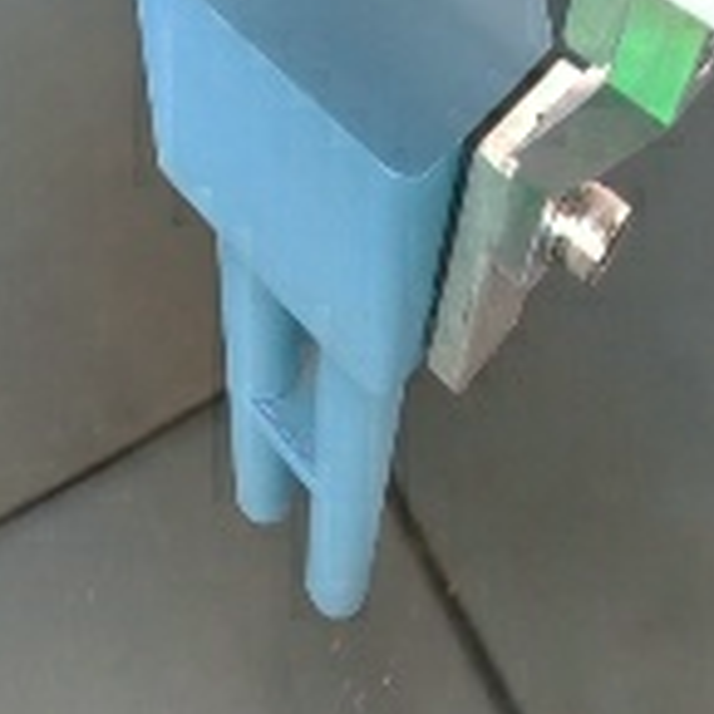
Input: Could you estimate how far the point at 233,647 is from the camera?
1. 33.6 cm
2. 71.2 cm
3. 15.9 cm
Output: 1
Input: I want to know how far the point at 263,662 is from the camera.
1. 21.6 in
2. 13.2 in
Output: 2
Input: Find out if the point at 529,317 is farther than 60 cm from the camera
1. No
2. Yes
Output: 1
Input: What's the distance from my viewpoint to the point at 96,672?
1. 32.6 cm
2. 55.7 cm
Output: 1
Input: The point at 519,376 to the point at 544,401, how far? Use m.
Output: 0.013 m.
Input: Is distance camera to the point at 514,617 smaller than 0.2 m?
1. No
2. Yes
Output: 1
